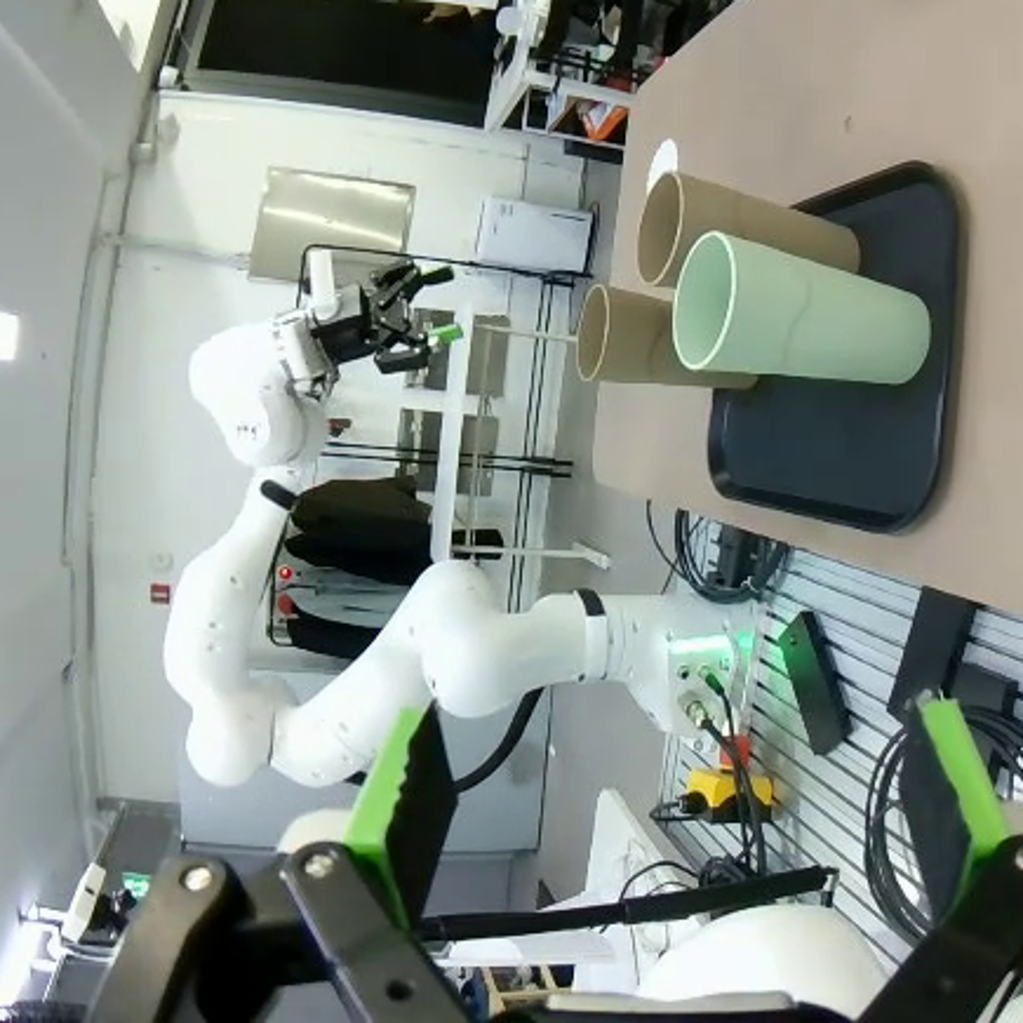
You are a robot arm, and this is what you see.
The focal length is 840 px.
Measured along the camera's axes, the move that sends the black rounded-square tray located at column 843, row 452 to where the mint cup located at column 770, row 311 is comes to 8 centimeters to the left, 8 centimeters up and 15 centimeters back.
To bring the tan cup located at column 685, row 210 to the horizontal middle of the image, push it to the left.
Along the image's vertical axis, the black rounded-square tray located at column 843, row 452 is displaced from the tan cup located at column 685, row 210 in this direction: down.
